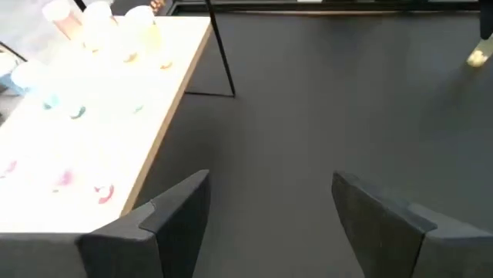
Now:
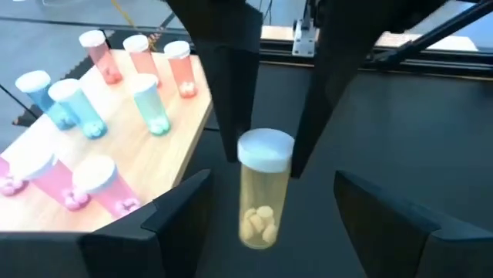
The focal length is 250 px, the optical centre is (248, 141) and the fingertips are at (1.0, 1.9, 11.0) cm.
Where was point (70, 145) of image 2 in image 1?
[50, 128]
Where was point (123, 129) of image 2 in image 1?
[100, 108]
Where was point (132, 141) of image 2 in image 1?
[107, 121]
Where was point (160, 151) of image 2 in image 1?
[134, 129]
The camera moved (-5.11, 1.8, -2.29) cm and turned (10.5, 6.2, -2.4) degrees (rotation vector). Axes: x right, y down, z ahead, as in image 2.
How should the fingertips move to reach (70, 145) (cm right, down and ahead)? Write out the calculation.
Same point in image 1: (50, 128)
Lens distortion: small
Without the rotation = (50, 128) rotated by (-10.5, -6.2, 2.4) degrees = (0, 165)
Disparity in x = 0 - 70 = -70 px
Pixels from centre = 0 - 248 = -248 px
Depth = (focal length * move right - pixels from centre * move ahead) / disparity = (250 * (-5.11) - (-248) * (-2.29)) / (-70) = (-1277.5 - 567.92) / (-70) = -1845.42 / (-70) = 26.4 cm
Right of the camera ~ -19.0 cm
Down from the camera ~ 0.4 cm
Offset = (right, down, depth) - fingertips = (-19.0, 0.4, 26.4) - (1.0, 1.9, 11.0) = (-20.0, -1.5, 15.4) cm
If I closed now, would that point be between the fingertips? no
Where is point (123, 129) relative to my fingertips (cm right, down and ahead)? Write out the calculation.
Same point in image 1: (100, 108)
Lens distortion: small
Without the rotation = (100, 108) rotated by (-10.5, -6.2, 2.4) degrees = (63, 146)
Disparity in x = 63 - 123 = -60 px
Pixels from centre = 63 - 248 = -185 px
Depth = (focal length * move right - pixels from centre * move ahead) / disparity = (250 * (-5.11) - (-185) * (-2.29)) / (-60) = (-1277.5 - 423.65) / (-60) = -1701.15 / (-60) = 28.4 cm
Right of the camera = (x - centre x) * depth / focal length = (123 - 248) * 28.4 / 250 = -14.2 cm
Down from the camera = (y - centre y) * depth / focal length = (129 - 141) * 28.4 / 250 = -1.4 cm
Offset = (right, down, depth) - fingertips = (-14.2, -1.4, 28.4) - (1.0, 1.9, 11.0) = (-15.2, -3.3, 17.4) cm
If I closed now, would that point be between the fingertips? no
